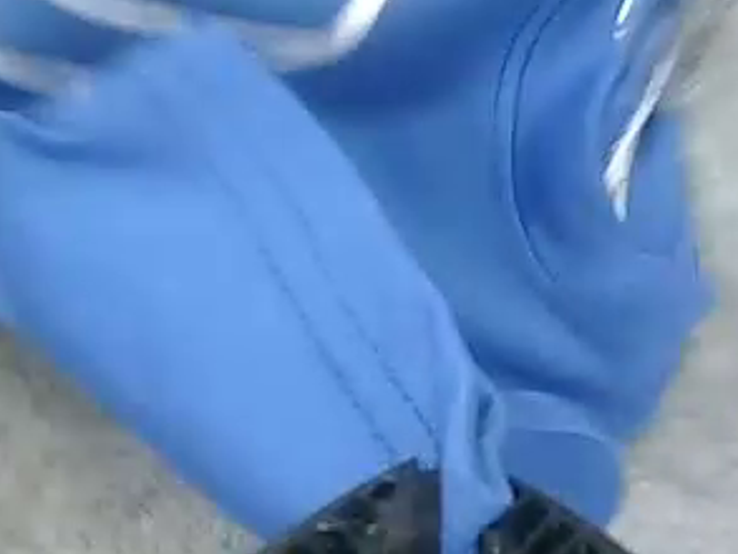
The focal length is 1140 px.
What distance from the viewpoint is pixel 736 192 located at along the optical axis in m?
0.244

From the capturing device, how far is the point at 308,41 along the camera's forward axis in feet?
0.702

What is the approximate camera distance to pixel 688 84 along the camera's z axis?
0.240 meters

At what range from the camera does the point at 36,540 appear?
0.256 meters

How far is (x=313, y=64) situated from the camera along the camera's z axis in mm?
215

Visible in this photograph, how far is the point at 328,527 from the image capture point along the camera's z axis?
11.8cm

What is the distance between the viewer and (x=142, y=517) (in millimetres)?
255

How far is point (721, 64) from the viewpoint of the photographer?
0.785ft

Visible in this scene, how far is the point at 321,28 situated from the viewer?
8.40 inches
